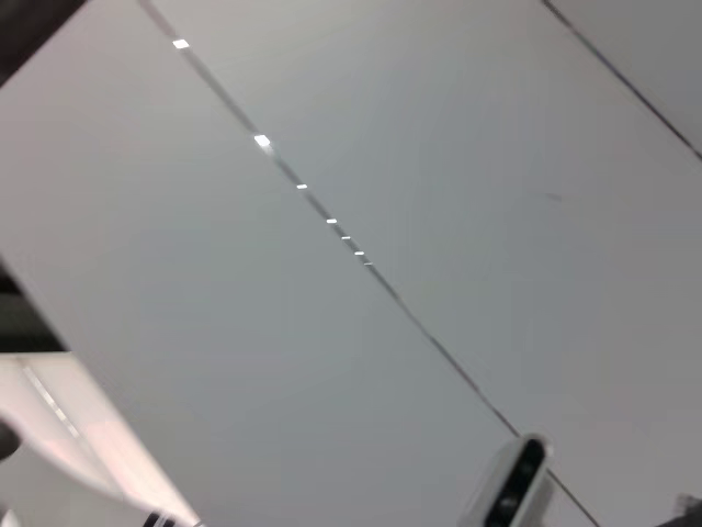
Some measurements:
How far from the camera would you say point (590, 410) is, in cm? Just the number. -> 81.7
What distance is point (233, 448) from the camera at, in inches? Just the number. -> 34.4
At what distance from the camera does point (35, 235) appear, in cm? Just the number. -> 94.4
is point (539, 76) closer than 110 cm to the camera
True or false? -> True
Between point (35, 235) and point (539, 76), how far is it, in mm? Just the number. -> 721
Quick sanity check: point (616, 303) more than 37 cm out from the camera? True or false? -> True
